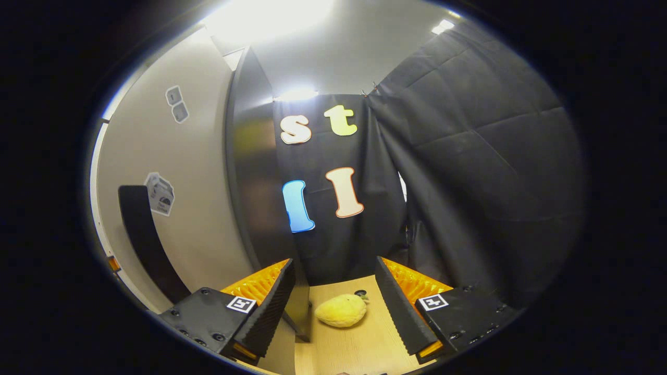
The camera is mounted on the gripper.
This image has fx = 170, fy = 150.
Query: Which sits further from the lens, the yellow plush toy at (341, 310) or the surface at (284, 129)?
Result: the surface at (284, 129)
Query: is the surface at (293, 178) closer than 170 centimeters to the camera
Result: yes
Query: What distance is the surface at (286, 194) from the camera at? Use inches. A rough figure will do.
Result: 33 inches
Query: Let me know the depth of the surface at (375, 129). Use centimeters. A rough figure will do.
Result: 100 centimeters
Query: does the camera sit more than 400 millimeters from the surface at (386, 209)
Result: yes
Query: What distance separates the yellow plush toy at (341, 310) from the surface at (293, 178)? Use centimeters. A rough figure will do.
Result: 75 centimeters
